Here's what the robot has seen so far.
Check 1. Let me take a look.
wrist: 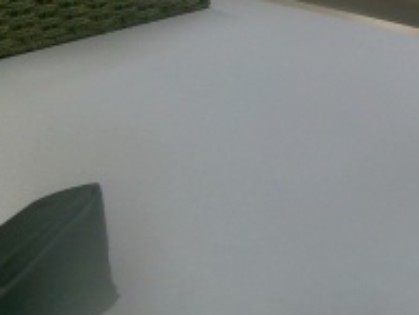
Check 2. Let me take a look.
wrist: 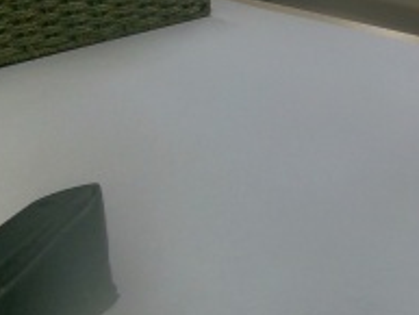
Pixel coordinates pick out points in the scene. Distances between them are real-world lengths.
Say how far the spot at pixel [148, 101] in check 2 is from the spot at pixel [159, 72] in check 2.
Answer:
2.3 inches
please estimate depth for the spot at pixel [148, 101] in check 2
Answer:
13.8 inches
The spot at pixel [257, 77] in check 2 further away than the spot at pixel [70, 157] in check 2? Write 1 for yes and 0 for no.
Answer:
1
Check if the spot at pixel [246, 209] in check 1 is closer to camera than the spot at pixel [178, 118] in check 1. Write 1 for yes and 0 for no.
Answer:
1
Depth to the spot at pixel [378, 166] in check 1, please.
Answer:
10.1 inches
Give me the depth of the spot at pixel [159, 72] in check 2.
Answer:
15.7 inches
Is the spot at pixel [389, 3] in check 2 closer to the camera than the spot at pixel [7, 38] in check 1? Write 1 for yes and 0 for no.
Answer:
0
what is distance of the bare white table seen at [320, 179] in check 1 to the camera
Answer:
9.8 inches
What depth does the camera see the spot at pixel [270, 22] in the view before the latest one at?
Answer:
19.3 inches
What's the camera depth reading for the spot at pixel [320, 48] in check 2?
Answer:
17.3 inches
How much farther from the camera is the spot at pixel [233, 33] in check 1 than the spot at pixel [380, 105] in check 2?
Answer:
5.1 inches
